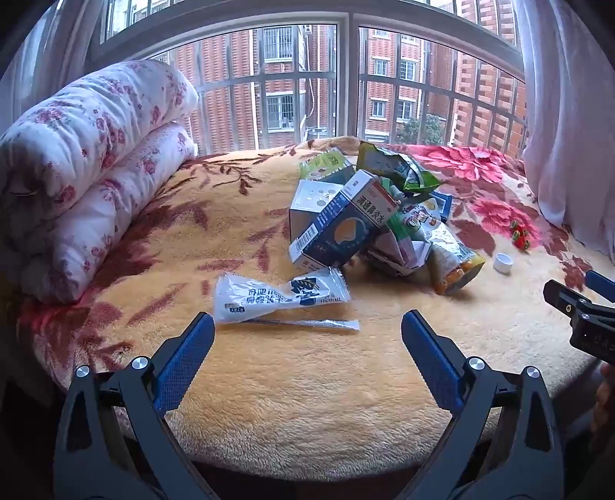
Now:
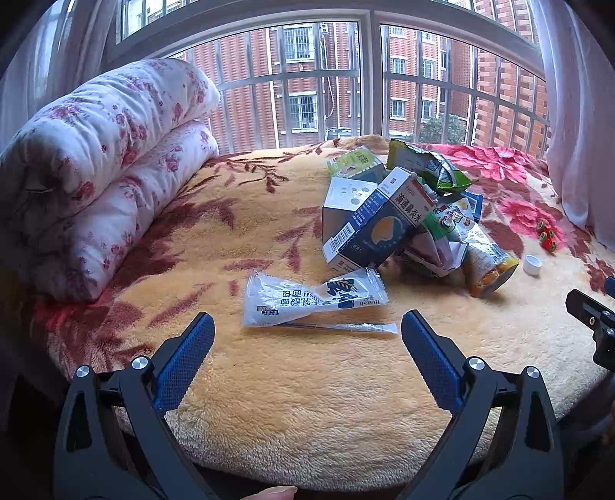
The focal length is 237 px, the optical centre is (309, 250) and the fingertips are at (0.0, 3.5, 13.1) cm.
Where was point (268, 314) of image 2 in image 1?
[235, 311]
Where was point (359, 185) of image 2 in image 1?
[327, 187]
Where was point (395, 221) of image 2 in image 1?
[358, 222]
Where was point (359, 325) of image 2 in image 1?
[321, 321]
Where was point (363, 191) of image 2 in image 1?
[330, 193]
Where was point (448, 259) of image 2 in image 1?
[412, 258]
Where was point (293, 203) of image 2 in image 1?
[265, 205]
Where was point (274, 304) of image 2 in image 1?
[241, 302]
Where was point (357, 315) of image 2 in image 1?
[320, 312]
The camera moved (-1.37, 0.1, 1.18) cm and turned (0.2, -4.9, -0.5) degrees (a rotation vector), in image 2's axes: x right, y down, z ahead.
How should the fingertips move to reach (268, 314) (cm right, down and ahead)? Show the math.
Same point in image 1: (235, 311)
Lens distortion: too large to triangulate
Depth by eye ≈ 17.9 cm
Right of the camera ≈ -3.3 cm
Down from the camera ≈ 5.1 cm
Offset = (right, down, depth) − fingertips = (-3.3, 5.1, 17.9) − (0.0, 3.5, 13.1) = (-3.3, 1.6, 4.8) cm
If I closed now, would that point be between the fingertips? no
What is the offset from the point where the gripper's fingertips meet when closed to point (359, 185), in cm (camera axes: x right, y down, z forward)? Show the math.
Same point in image 1: (327, 187)
Lens distortion: too large to triangulate
Depth by eye ≈ 27.8 cm
Right of the camera ≈ 6.2 cm
Down from the camera ≈ -7.9 cm
Offset = (right, down, depth) − fingertips = (6.2, -7.9, 27.8) − (0.0, 3.5, 13.1) = (6.2, -11.4, 14.7) cm
If I closed now, would that point be between the fingertips? no
